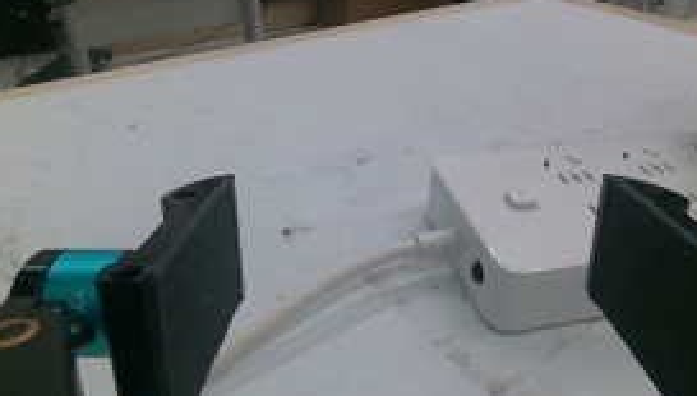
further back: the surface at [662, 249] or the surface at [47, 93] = surface at [47, 93]
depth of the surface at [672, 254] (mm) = 84
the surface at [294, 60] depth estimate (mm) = 458
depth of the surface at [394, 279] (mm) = 231
